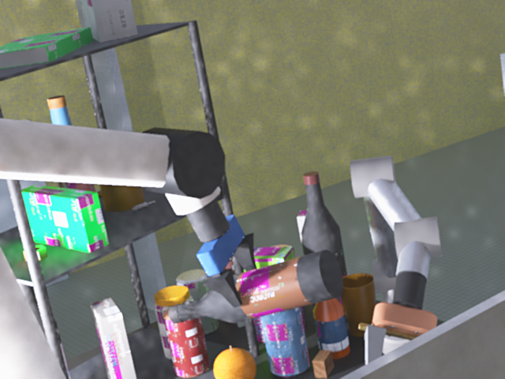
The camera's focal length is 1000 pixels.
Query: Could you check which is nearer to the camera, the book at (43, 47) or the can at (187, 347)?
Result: the book
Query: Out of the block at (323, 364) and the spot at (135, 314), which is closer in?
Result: the block at (323, 364)
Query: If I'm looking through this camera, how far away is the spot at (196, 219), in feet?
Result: approximately 5.0 ft
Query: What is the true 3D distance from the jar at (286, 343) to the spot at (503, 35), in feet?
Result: approximately 14.7 ft
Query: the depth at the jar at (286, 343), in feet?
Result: approximately 5.7 ft
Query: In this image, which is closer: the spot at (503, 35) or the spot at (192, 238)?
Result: the spot at (192, 238)
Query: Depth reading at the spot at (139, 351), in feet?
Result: approximately 6.5 ft
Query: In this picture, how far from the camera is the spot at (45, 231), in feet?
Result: approximately 5.5 ft
